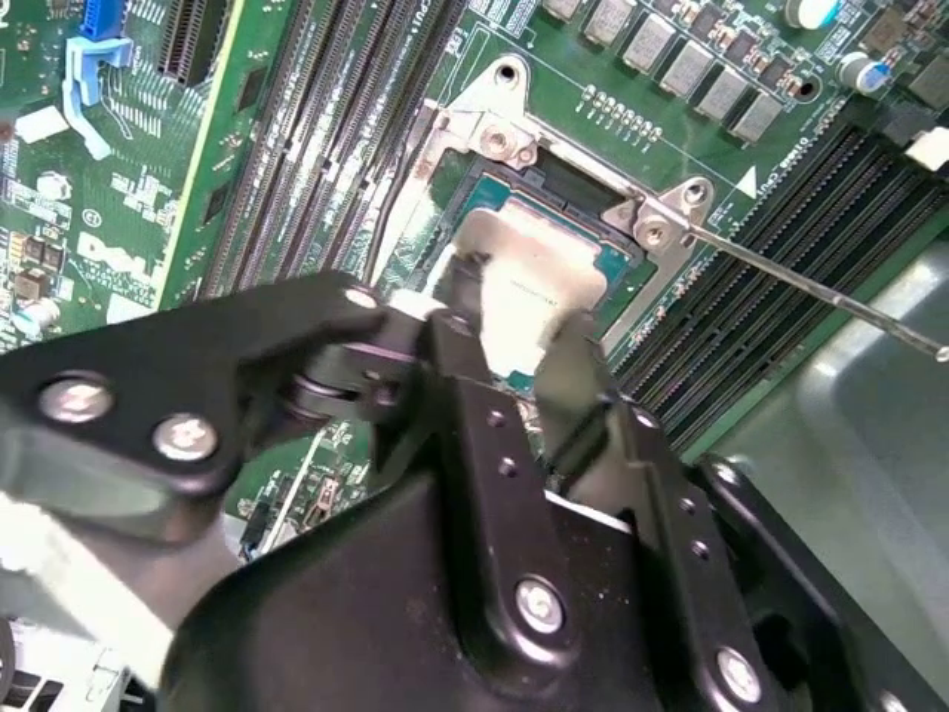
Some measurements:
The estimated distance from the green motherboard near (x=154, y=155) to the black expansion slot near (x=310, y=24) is 55 mm.
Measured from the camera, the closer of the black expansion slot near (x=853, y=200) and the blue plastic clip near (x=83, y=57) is the blue plastic clip.
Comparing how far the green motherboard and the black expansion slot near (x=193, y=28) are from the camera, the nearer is the black expansion slot.
